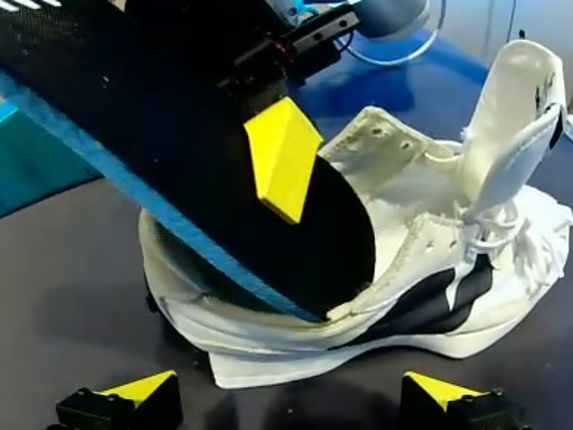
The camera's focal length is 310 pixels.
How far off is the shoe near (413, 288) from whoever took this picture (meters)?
0.12 m

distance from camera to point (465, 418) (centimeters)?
6 cm

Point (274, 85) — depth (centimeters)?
13 cm

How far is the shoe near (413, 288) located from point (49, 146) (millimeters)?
396 mm

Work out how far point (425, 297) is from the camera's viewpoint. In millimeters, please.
132 mm

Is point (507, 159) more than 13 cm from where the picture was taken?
nope

